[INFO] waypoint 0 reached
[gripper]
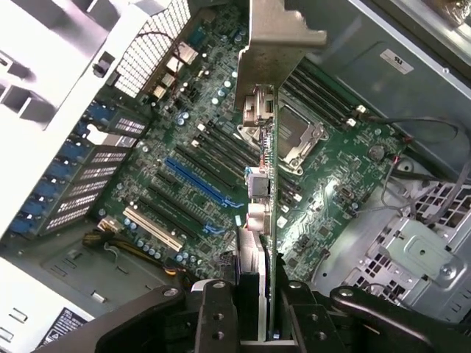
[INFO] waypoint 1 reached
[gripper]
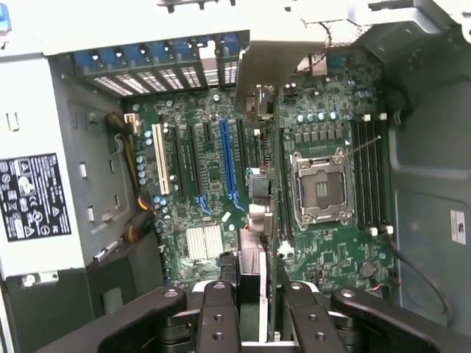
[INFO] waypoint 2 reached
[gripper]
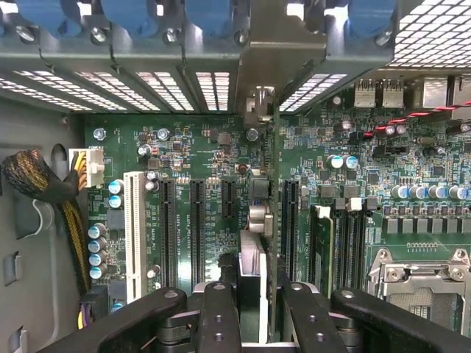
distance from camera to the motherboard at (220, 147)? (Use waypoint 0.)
The depth is 372mm.
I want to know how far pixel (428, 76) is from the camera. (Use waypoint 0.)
The depth is 246mm.
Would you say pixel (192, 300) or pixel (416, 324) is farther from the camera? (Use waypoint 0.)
Probably pixel (192, 300).
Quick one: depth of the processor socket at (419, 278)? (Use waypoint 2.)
It's roughly 200mm from the lens.
